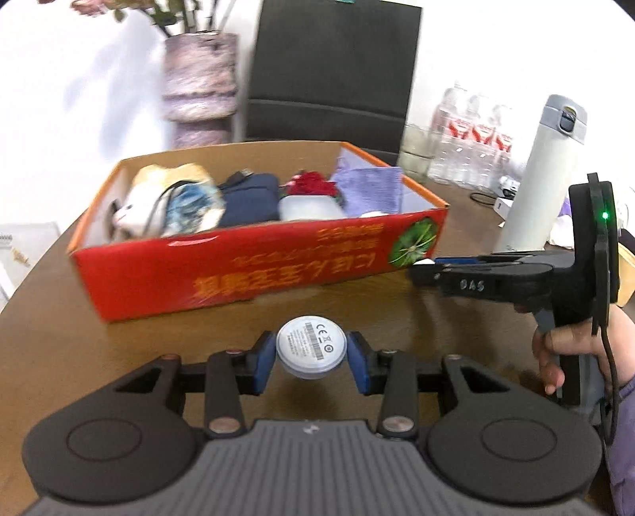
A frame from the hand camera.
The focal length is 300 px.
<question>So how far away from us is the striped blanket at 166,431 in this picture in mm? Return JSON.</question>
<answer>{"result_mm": null}</answer>
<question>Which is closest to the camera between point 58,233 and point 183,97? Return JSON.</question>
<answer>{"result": "point 183,97"}</answer>
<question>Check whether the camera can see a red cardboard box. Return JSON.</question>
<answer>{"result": true}</answer>
